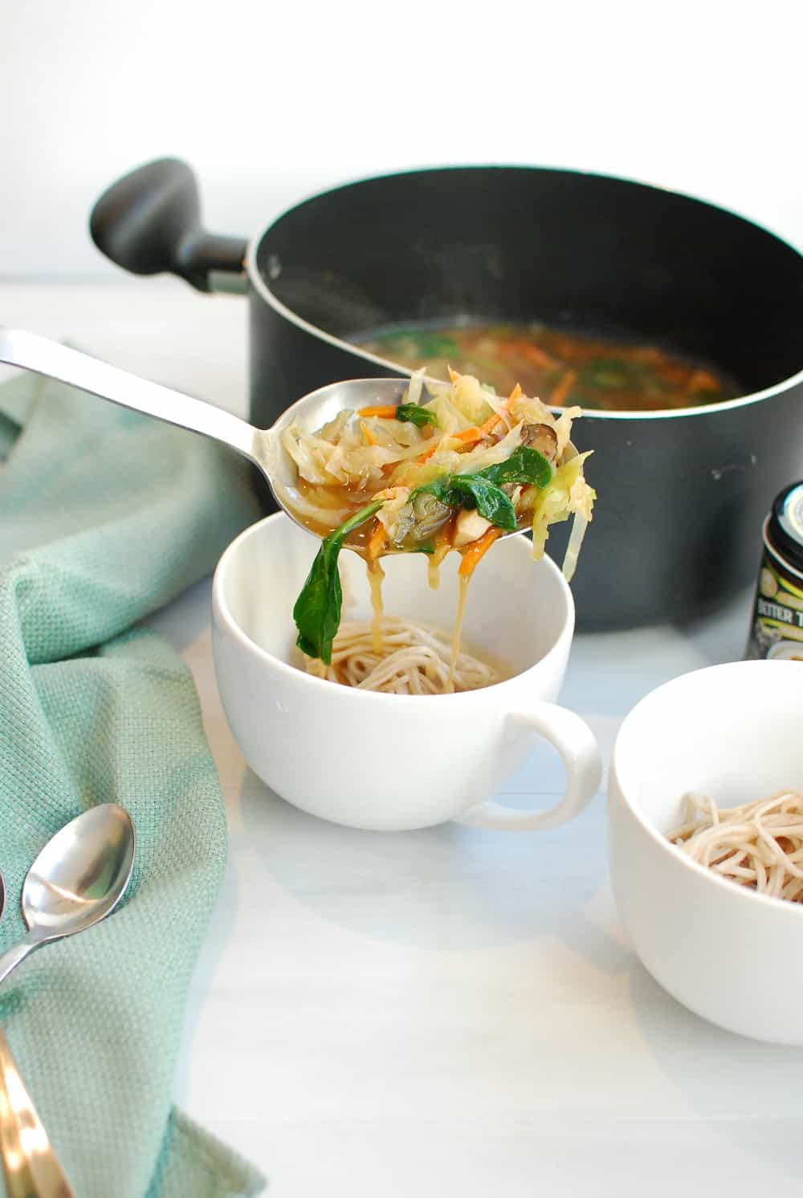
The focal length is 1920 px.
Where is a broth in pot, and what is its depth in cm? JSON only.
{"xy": [556, 366], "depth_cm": 81.3}
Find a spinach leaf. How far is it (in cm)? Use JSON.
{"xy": [325, 590], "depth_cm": 59.3}
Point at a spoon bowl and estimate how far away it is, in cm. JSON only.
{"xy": [80, 872], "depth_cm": 58.4}
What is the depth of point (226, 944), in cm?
57.9
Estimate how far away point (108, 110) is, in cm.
90.7
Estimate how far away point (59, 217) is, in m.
0.941
